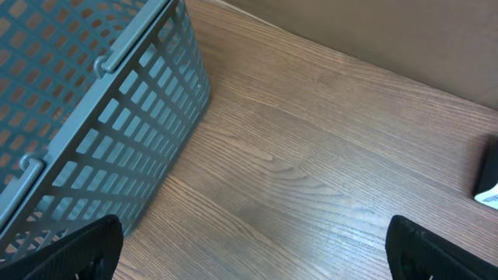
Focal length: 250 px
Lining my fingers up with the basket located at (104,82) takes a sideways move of 12.7 cm left.
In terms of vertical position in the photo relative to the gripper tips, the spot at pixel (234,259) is further down.
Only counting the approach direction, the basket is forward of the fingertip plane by 14.9 cm.
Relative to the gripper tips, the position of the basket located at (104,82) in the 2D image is higher.
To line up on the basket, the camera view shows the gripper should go up.
